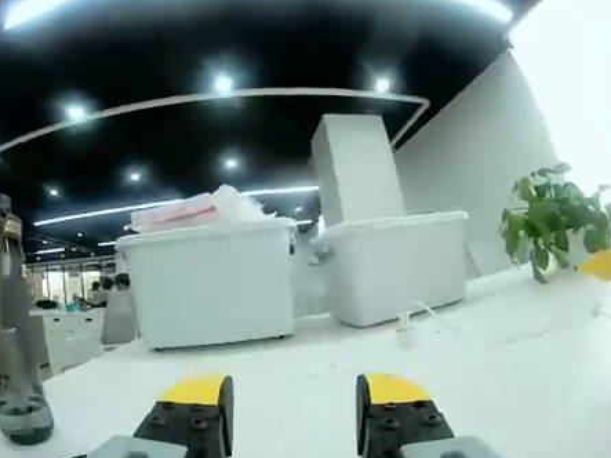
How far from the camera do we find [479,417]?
169mm

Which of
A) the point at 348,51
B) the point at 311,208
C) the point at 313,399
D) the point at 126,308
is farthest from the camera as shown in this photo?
the point at 311,208

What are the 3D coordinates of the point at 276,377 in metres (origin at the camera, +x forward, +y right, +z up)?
(0.379, -0.040, -0.213)

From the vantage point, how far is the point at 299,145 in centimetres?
409.2

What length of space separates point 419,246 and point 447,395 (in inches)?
19.27

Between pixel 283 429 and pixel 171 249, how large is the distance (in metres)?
0.493

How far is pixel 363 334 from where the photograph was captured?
1.887 ft

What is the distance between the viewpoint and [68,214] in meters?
3.975

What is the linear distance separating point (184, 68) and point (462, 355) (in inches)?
117.84

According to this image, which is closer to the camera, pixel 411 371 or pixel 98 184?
pixel 411 371

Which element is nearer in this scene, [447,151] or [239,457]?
[239,457]

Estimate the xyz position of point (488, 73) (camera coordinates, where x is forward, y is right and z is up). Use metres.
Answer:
(2.317, 1.965, 1.657)

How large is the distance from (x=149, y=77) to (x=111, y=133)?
1.129 meters

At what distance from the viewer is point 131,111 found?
269.6 centimetres

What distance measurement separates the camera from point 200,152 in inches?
152.21

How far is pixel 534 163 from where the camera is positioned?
2002mm

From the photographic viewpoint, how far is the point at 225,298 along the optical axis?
0.622 metres

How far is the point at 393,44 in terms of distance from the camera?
2.323m

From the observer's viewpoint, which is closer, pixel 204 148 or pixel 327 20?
pixel 327 20

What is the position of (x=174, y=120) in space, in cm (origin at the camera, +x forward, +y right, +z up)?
(308.8, -156.8, 131.8)

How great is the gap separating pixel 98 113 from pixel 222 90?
1.369 meters

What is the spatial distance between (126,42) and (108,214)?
141.30 inches

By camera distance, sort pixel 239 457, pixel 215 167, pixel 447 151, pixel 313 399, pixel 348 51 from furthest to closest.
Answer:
1. pixel 215 167
2. pixel 447 151
3. pixel 348 51
4. pixel 313 399
5. pixel 239 457
